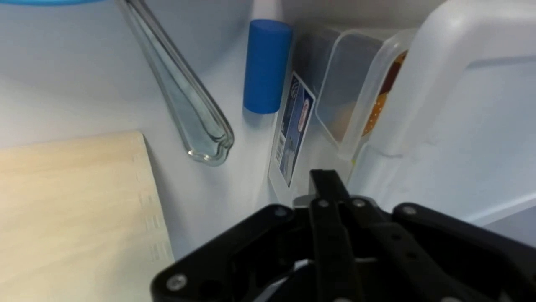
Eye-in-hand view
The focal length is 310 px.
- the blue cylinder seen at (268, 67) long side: 69 millimeters.
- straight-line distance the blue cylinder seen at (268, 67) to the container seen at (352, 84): 74 millimeters.
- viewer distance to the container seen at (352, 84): 167 millimeters.
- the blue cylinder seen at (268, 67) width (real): 30 millimeters.
